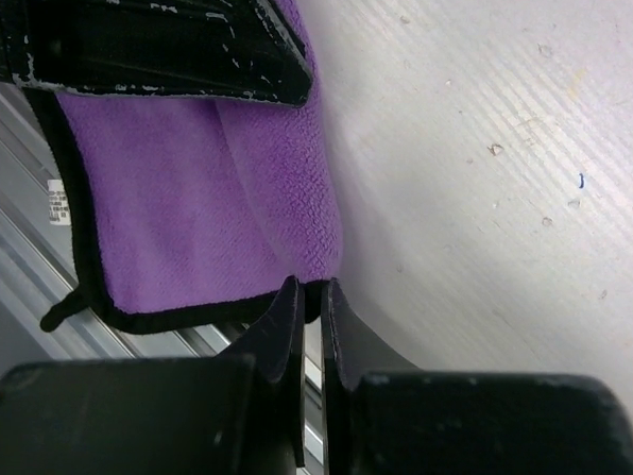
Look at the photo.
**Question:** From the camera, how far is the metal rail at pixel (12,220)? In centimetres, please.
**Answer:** 21.5 cm

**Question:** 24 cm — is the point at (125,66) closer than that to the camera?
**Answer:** yep

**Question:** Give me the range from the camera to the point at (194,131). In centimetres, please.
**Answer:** 16.6 cm

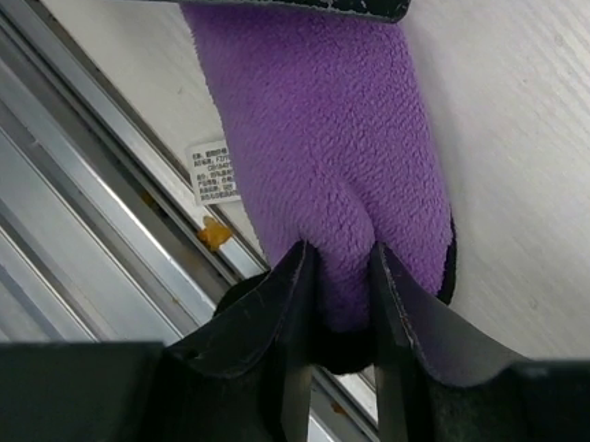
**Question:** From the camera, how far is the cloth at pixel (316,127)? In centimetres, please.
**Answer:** 13.5 cm

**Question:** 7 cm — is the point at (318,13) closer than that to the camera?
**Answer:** nope

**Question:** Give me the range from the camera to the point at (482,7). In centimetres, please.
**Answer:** 14.8 cm

